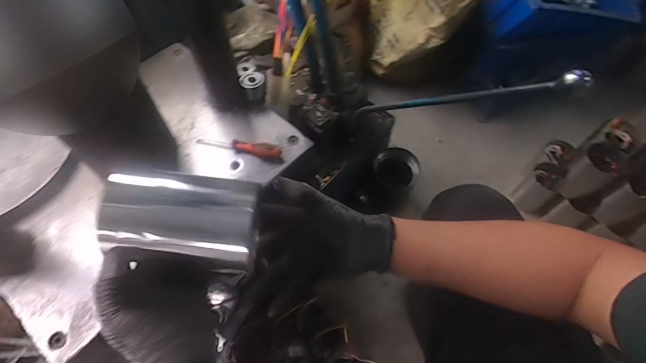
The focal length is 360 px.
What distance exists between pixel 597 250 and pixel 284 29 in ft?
1.958

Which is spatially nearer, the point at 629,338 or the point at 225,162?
the point at 629,338

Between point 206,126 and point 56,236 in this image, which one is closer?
point 56,236

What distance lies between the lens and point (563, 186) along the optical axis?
926 mm

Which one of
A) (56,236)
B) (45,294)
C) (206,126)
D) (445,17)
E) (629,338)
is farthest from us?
(445,17)

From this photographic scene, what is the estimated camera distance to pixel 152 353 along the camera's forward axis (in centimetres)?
30.5

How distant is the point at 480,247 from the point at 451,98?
0.734 feet

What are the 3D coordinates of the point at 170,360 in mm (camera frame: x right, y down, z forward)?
(-132, 155, 313)

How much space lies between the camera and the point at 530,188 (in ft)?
3.257

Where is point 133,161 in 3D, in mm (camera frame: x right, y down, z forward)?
(-283, -29, 538)

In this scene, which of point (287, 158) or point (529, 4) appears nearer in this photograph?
point (287, 158)

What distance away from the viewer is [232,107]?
63.0cm

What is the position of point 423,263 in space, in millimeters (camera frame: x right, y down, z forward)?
(113, 93, 407)

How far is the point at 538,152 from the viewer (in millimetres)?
1073

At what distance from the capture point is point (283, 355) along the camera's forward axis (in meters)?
0.804

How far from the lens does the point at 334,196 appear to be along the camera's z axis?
0.923 m

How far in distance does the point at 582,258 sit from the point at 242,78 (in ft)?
1.824

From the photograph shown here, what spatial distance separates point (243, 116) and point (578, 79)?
48.4 centimetres

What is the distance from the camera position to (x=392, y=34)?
107.9 centimetres

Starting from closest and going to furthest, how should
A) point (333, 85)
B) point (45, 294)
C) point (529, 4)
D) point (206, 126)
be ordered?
point (45, 294), point (206, 126), point (333, 85), point (529, 4)

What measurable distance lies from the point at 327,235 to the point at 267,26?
0.656 m

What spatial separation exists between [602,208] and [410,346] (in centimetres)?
57.5

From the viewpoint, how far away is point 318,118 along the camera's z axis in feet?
2.455
